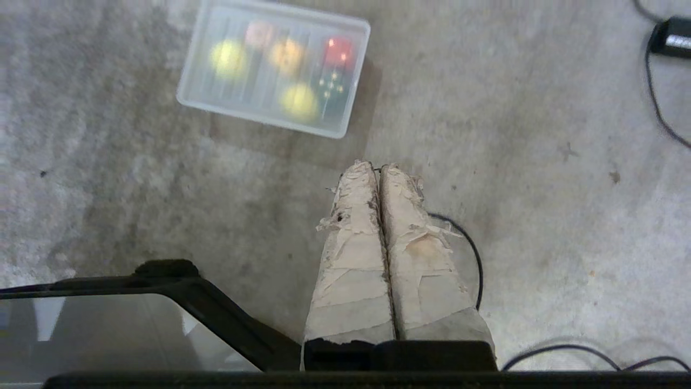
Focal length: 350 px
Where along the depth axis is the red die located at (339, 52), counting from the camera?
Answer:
20.7 inches
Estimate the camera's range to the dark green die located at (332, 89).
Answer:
20.7 inches
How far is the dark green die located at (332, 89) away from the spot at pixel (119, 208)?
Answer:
16.9 inches
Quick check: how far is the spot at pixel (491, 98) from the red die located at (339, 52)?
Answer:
10.1 inches
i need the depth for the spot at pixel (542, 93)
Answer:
22.0 inches
